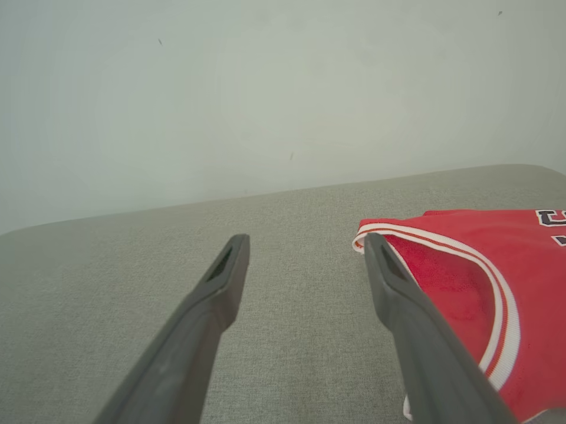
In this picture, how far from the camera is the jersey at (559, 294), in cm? Approximately 15.6 centimetres.
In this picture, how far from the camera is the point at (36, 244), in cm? Approximately 49.0 centimetres.
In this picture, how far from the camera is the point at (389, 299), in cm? Approximately 7.7 centimetres.
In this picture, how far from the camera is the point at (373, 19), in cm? Approximately 44.9 centimetres.
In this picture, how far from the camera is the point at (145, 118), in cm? Approximately 59.3 centimetres.
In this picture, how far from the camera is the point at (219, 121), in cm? Approximately 57.7 centimetres.
